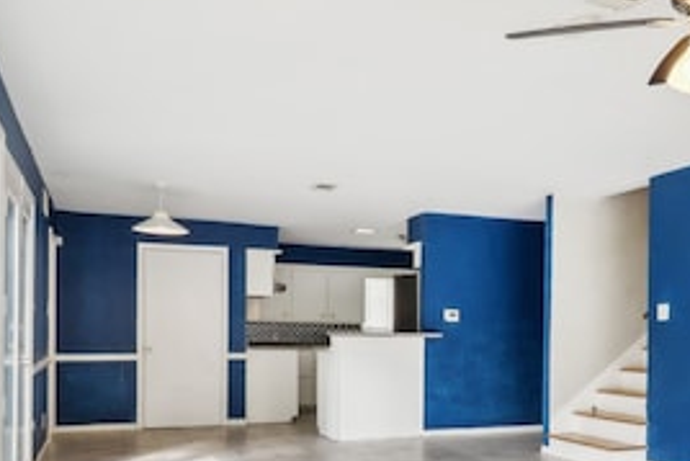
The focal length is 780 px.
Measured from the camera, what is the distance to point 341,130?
17.8ft

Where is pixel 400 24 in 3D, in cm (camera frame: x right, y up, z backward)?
(27, 89, -359)

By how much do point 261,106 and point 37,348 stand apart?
393 centimetres

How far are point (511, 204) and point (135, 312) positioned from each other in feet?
14.9

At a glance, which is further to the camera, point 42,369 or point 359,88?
point 42,369

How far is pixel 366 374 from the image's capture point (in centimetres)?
818

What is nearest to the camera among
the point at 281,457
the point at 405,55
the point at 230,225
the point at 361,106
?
the point at 405,55

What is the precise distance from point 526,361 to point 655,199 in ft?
9.87

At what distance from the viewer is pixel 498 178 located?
22.3 ft

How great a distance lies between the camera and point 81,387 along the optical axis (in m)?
9.37

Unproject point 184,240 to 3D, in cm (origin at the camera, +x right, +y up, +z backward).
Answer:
(-183, -17, -988)

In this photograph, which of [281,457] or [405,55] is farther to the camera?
[281,457]

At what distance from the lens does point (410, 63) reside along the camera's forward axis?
4062 mm

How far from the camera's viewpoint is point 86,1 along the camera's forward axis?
3.65m

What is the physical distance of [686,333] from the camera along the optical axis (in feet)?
19.0

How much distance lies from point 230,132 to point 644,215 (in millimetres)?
4519

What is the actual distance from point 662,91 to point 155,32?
2578mm

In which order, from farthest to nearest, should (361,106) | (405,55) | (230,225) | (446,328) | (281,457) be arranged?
(230,225), (446,328), (281,457), (361,106), (405,55)

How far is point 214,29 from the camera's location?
151 inches

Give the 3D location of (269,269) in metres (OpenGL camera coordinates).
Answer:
(-0.89, -0.52, -10.15)

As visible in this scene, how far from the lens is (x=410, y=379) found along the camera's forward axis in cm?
832

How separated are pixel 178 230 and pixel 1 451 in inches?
136
